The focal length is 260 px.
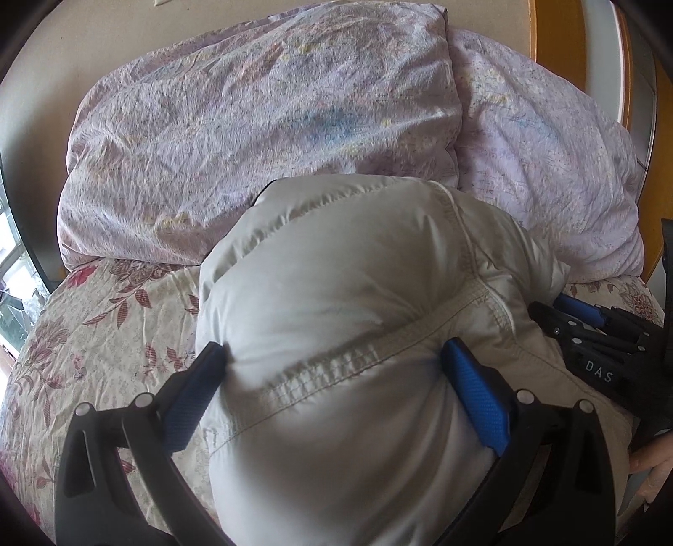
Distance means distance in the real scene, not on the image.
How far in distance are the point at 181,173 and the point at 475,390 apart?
1.042 ft

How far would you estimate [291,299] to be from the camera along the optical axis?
102 millimetres

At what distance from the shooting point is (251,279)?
11.3 cm

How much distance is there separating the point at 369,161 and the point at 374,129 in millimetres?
42

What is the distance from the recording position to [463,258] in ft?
0.42

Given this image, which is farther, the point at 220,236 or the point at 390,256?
the point at 220,236

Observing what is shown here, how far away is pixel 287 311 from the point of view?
100 millimetres

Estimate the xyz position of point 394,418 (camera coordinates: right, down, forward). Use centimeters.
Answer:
(2.3, 5.6, 8.7)

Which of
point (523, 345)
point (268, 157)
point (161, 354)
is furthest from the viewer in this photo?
point (268, 157)

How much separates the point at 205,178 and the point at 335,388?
25.3cm

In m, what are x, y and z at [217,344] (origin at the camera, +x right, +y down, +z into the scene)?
(-0.053, 0.031, 0.105)

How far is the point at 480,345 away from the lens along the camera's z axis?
0.368 feet

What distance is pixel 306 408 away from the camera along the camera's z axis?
86 mm

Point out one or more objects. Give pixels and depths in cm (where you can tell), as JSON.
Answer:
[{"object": "floral bedspread", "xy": [105, 336]}, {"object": "jacket", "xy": [336, 303], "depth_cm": 10.0}]

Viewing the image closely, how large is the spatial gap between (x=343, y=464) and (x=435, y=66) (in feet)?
1.11

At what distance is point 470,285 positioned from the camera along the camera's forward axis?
4.89 inches

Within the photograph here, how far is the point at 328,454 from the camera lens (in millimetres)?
76

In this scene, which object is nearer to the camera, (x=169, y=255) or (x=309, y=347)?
(x=309, y=347)
